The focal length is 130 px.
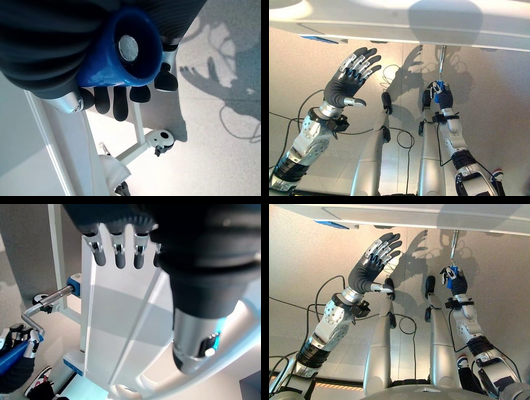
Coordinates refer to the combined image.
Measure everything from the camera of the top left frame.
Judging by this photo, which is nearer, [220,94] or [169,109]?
[220,94]

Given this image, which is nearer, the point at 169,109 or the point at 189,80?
the point at 189,80

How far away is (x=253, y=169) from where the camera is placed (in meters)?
0.418

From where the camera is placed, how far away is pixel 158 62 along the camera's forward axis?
0.065 meters

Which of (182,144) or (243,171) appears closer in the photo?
(243,171)

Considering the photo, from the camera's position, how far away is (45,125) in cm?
17.7

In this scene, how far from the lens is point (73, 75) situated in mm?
70

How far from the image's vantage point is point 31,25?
40 millimetres

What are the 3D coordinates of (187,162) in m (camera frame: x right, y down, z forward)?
(0.286, 0.263, 0.581)

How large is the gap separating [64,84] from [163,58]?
89 millimetres

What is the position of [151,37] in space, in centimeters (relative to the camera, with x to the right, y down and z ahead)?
(1.3, -3.2, 6.2)

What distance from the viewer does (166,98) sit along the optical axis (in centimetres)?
56.4

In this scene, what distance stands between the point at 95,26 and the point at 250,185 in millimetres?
669

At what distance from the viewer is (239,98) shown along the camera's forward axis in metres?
0.398

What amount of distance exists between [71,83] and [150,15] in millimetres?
58

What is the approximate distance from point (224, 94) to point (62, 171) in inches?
19.47

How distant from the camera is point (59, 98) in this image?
8.5 cm
